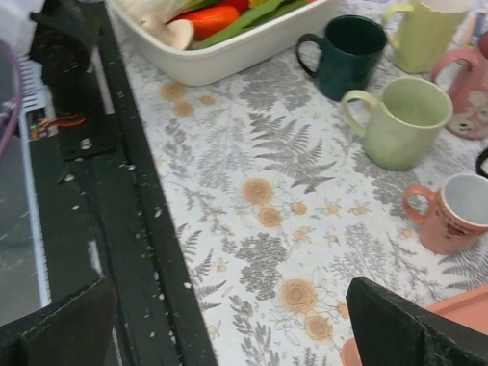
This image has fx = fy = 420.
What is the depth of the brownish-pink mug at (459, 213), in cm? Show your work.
True size ≈ 7.0 cm
Opposite edges: (444, 182), (473, 241)
Apparent size = √((473 − 444)² + (241 − 182)²) = 66 px
Depth = focal length × true size / apparent size = 420 × 7.0 / 66 = 44.5 cm
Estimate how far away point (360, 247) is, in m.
0.502
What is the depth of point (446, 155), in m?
0.576
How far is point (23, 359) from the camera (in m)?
0.086
